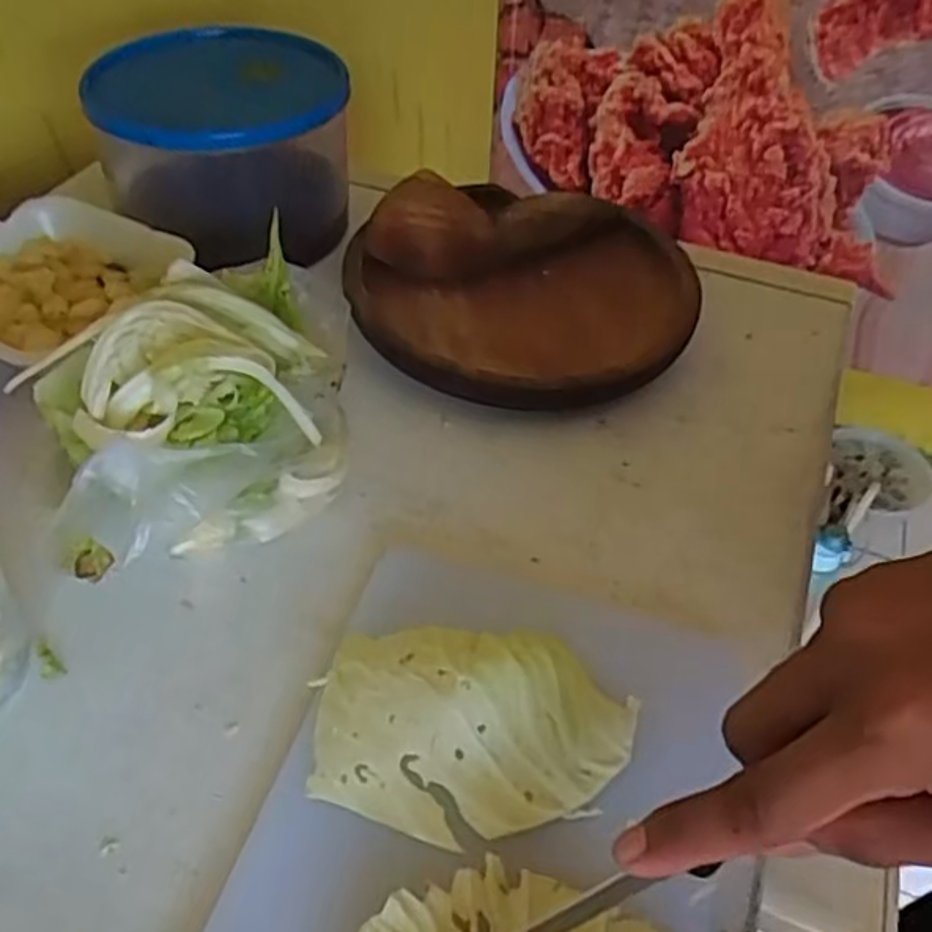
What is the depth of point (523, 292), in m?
0.456
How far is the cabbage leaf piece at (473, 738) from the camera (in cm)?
31.5
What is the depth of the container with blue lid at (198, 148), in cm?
53.7
